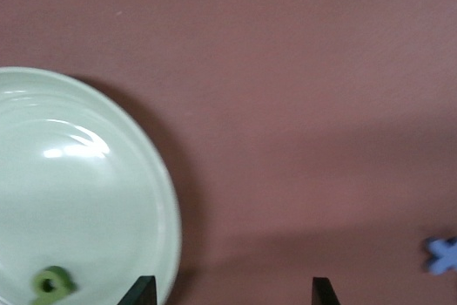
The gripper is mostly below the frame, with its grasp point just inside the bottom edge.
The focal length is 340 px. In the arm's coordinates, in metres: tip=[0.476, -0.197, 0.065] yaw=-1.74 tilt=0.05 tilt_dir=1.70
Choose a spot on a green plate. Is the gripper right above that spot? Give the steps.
Green plate: pixel (74, 196)
Spot straight below the gripper: (245, 252)
Error right in the image ≈ -0.119 m
Error up in the image ≈ 0.042 m
Image right, in the arm's axes = (cos(yaw), sin(yaw)) = (cos(-1.74), sin(-1.74)) = (-0.168, -0.986)
Image up, in the arm's axes = (-sin(yaw), cos(yaw)) = (0.986, -0.168)
Move = error right × image right + error up × image up = -0.119 × (-0.168, -0.986) + 0.042 × (0.986, -0.168) = (0.061, 0.110) m
Target = tip + move = (0.476, -0.197) + (0.061, 0.110) = (0.537, -0.087) m
Distance to move = √(0.061² + 0.110²) = 0.126 m
Lined up (within 0.02 m)? 0.126 ≥ 0.02, so no
